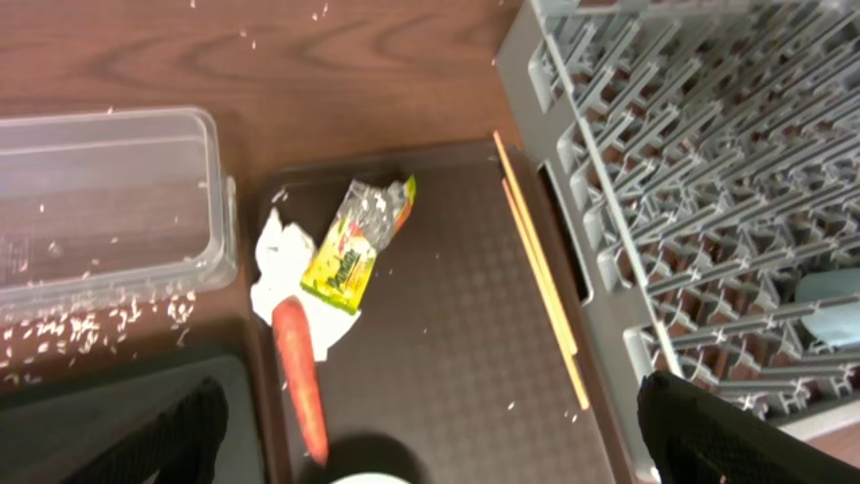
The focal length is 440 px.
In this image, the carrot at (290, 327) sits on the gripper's left.
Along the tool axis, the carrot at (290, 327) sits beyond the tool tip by 221 millimetres.
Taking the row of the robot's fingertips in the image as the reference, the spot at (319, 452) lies below it.
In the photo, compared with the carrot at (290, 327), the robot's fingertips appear lower.
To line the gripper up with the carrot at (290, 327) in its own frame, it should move 117 millimetres to the left and 149 millimetres down.
